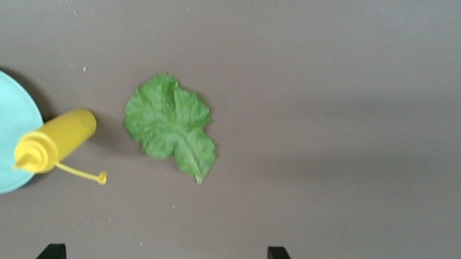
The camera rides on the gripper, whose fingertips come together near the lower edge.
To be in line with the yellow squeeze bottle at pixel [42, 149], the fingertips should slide 14.8 cm to the left.
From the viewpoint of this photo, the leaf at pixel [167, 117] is 48.8 cm away.
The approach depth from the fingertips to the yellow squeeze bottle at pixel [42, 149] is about 20.6 cm.
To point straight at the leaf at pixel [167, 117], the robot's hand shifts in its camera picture up.
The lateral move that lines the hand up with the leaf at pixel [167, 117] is 2.1 cm to the left.
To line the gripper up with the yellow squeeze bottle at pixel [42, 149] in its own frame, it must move 1.5 cm up.
